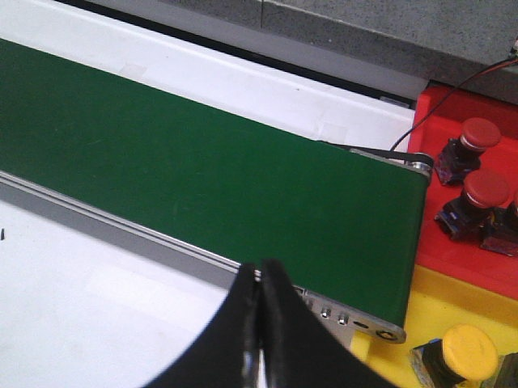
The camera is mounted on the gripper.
### Hey, is the red button seen at (486, 189) within 47 cm of your fingertips right now? True or false?
true

### Is the yellow button seen at (470, 355) on the left or right of the gripper as seen in the photo?
right

### Relative to the gripper's current aim, how far over and up or down is the yellow tray seen at (443, 302)?
right by 16.9 cm, down by 16.2 cm

